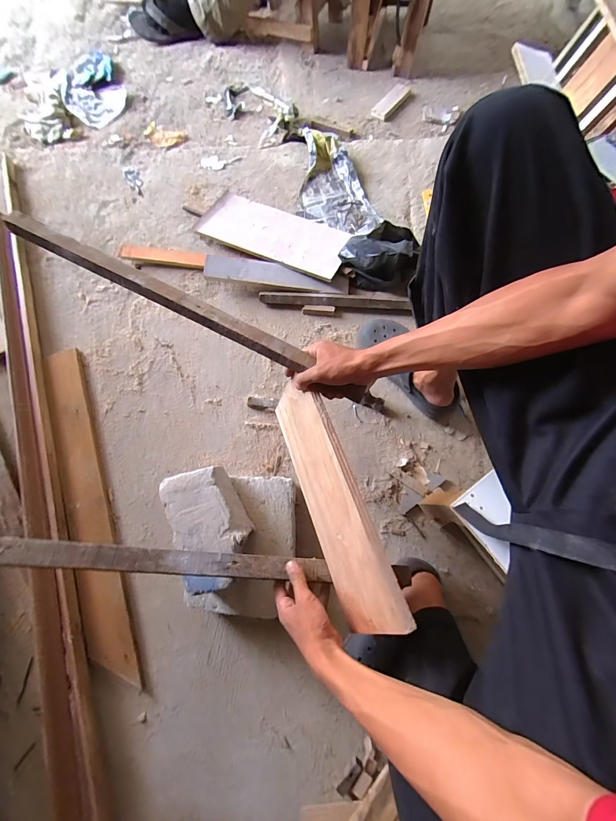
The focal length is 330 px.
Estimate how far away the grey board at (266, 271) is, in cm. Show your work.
Edge pixels: (204, 264), (348, 289)
True size ≈ 36.1 cm
Apparent size = √((348 - 204)² + (289 - 264)²) = 146 px
Depth = focal length × true size / apparent size = 330 × 36.1 / 146 = 81.6 cm
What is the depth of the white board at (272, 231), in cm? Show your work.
Edge pixels: (204, 214), (341, 263)
True size ≈ 38.0 cm
Apparent size = √((341 - 204)² + (263 - 214)²) = 145 px
Depth = focal length × true size / apparent size = 330 × 38.0 / 145 = 86.5 cm
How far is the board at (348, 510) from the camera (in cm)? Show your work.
Edge pixels: (286, 384), (390, 635)
True size ≈ 41.3 cm
Apparent size = √((390 - 286)² + (635 - 384)²) = 272 px
Depth = focal length × true size / apparent size = 330 × 41.3 / 272 = 50.1 cm
